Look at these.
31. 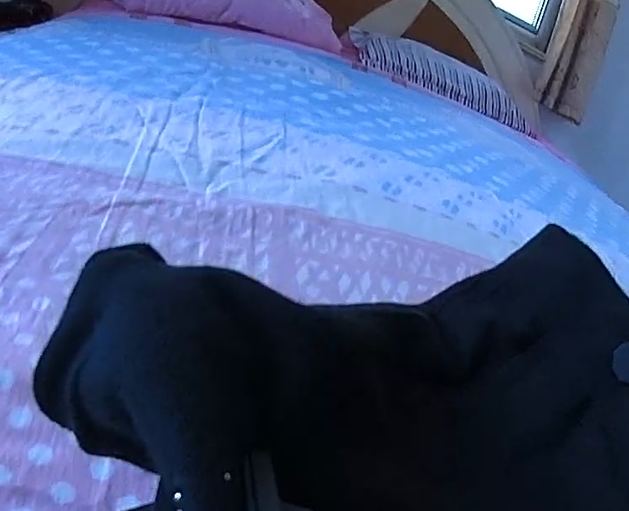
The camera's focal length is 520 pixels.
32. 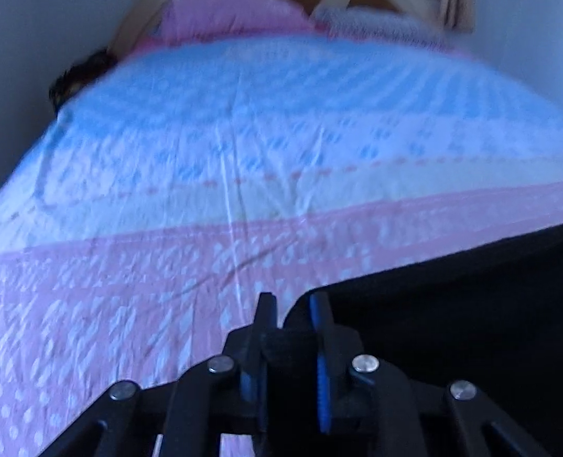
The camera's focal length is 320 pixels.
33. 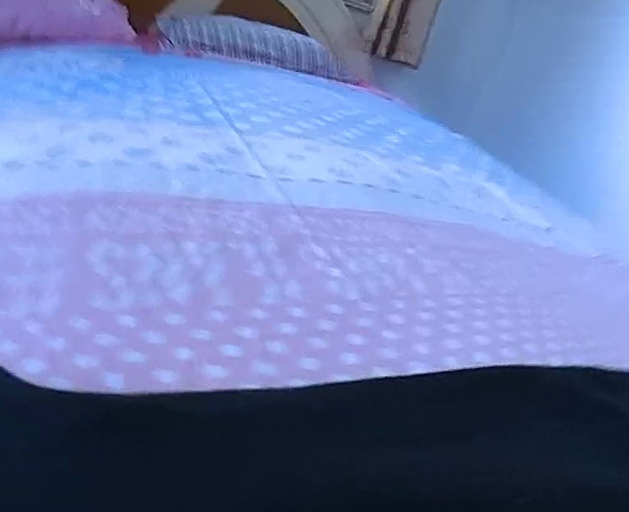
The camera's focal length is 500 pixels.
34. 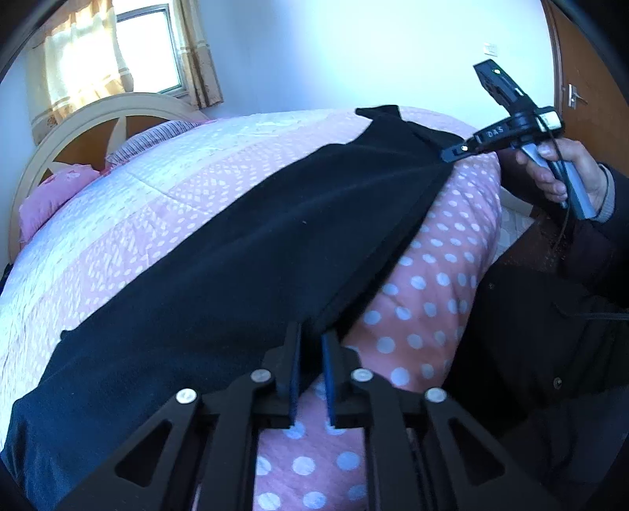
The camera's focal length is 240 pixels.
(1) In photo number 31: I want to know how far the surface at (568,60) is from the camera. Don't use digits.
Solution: two thousand ninety-eight millimetres
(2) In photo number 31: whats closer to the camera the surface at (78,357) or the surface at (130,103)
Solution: the surface at (78,357)
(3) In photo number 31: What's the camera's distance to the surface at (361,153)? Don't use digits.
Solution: six hundred five millimetres
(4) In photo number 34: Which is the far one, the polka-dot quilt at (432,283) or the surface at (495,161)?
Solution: the surface at (495,161)
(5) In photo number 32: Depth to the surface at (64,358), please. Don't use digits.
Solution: one hundred seventy millimetres
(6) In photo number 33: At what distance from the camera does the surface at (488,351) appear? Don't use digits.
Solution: three hundred fourteen millimetres
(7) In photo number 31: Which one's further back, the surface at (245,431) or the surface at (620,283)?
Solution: the surface at (620,283)
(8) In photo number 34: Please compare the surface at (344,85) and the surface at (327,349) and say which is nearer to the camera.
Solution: the surface at (327,349)
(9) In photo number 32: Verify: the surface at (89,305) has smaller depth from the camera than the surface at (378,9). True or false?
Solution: true
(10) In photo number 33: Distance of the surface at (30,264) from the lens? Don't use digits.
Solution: two hundred sixty-six millimetres
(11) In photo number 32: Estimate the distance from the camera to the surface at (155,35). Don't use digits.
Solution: one thousand one hundred ninety millimetres
